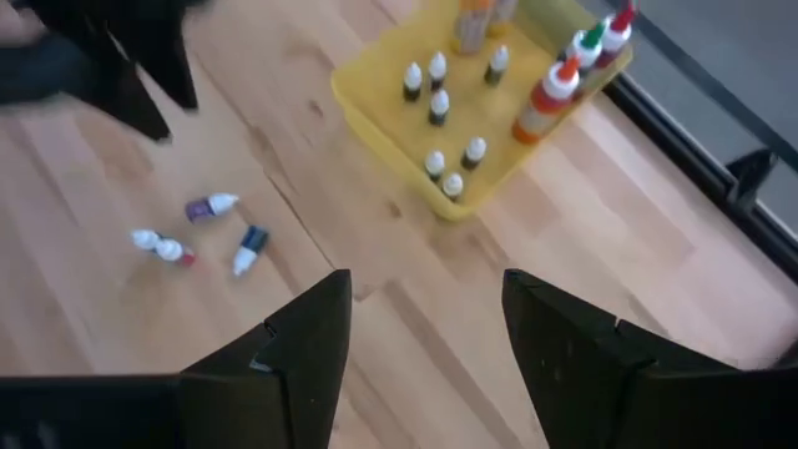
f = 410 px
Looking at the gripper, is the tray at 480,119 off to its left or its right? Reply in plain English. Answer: With the gripper as reference, the tray at 480,119 sits to the right.
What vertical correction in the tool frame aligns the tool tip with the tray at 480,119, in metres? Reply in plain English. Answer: The up/down offset of the tray at 480,119 from the tool axis, in the gripper's own frame, is 0.005 meters up.
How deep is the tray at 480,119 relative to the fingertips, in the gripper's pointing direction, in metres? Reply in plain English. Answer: The approach-axis offset between the TCP and the tray at 480,119 is 0.358 meters.
